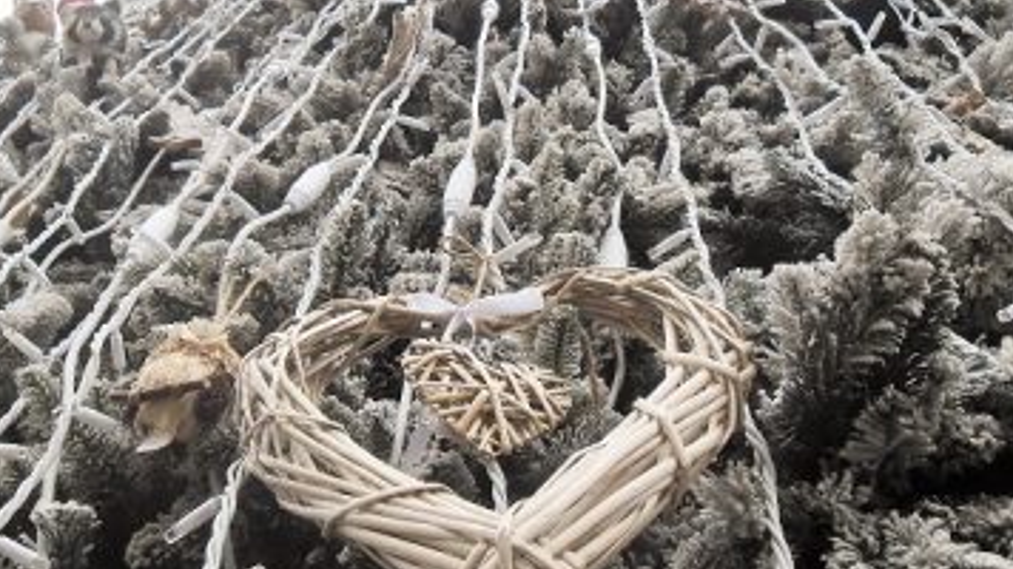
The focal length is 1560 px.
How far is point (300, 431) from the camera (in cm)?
88.1
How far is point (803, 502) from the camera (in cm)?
91.4
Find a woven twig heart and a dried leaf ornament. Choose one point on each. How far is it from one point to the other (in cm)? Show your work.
Woven twig heart: at (536, 524), depth ≈ 79.9 cm
Dried leaf ornament: at (183, 385), depth ≈ 101.8 cm
Difference across the image ≈ 22.9 cm
Depth difference = 101.8 - 79.9 = 21.9 cm
Total distance = √(difference across the image² + depth difference²) = √(22.9² + 21.9²) = 31.7 cm
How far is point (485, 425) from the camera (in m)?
0.954
